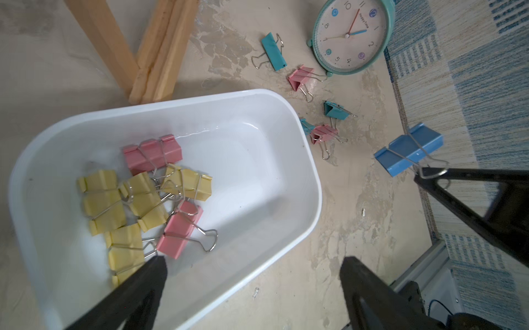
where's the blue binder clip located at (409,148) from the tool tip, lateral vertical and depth Right by 15.1 cm, up by 1.5 cm, forward by 10.5 cm.
